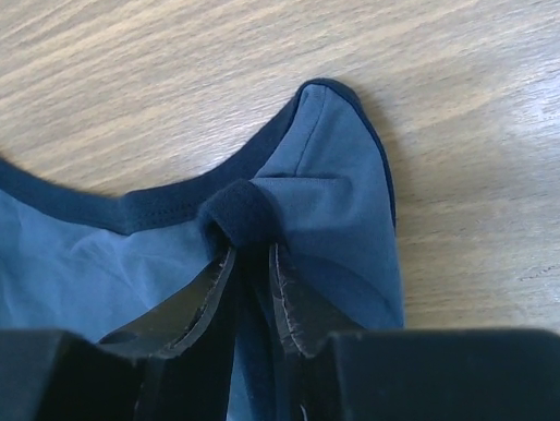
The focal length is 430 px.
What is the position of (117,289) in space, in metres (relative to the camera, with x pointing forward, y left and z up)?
(0.194, 0.074, -0.036)

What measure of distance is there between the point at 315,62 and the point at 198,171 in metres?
0.06

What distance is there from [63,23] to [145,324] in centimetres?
16.3

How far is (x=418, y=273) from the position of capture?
0.485 feet

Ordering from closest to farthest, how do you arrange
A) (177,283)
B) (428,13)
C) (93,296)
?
(428,13) < (177,283) < (93,296)

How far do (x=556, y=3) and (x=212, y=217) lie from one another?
11.9cm

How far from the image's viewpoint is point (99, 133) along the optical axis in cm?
18.8

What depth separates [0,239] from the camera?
0.715ft

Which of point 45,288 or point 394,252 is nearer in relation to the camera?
point 394,252

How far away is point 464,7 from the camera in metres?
0.13

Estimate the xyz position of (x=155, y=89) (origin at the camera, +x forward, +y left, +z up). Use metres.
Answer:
(0.173, 0.051, 0.049)

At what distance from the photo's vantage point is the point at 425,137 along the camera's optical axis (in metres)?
0.14

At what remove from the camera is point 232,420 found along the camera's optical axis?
0.18m

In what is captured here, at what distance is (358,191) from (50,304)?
0.538 ft

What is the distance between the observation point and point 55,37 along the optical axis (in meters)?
0.19

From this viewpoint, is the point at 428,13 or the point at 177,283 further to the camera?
the point at 177,283

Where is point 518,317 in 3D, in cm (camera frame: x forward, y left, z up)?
(13.9, -7.6, -3.4)

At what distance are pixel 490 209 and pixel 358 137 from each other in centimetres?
4.7

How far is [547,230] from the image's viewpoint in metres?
0.13

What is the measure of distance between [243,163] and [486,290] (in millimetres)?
93

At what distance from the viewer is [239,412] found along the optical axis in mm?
175

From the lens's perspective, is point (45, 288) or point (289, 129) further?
point (45, 288)

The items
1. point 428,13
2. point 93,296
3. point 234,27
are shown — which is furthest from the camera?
point 93,296
